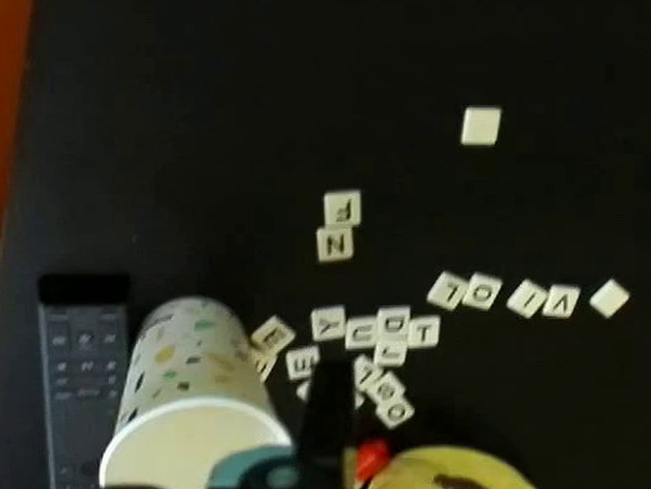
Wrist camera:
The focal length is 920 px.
A straight line from the surface at column 497, row 64 to the surface at column 136, row 59 would be 17.8 cm long.
Measured from the camera, the surface at column 465, row 155 is 49.2 cm away.
distance from the surface at column 43, row 108 to the surface at column 144, row 21 is roughly 6.4 cm
The camera sees the surface at column 136, row 59 at a depth of 44.2 cm.
The surface at column 144, row 21 is at a depth of 43.3 cm.
The range from the camera to the surface at column 576, row 154 is 50.3 cm.
